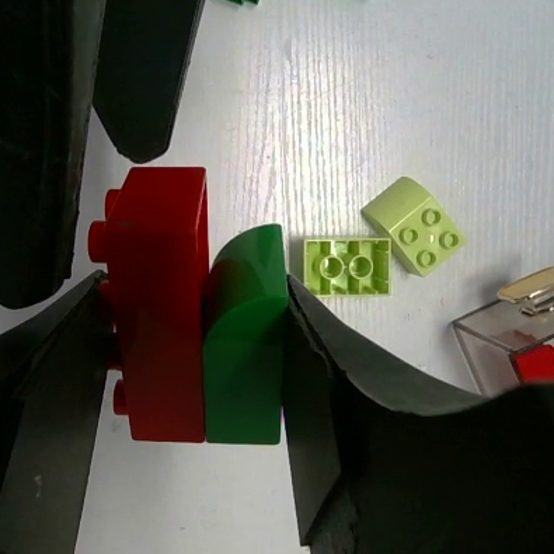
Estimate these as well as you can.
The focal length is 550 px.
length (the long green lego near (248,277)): 54 millimeters
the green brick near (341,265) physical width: 30 millimeters
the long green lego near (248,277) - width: 16 millimeters
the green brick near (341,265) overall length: 46 millimeters
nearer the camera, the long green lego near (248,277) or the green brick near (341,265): the long green lego
